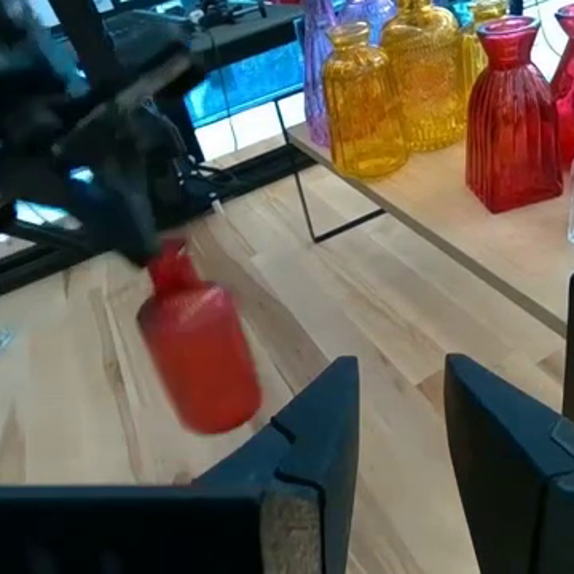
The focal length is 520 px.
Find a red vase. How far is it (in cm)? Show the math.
Position in the image: (196, 345)
Opposite edges: (150, 356), (238, 317)
Apparent size = sqrt((238 - 150)^2 + (356 - 317)^2) = 96 px
Actual size ≈ 5.7 cm
Distance = focal length * actual size / apparent size = 520 * 5.7 / 96 = 30.9 cm
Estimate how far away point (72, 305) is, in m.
0.64
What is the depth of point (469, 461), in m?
0.09
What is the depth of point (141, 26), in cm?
113.3
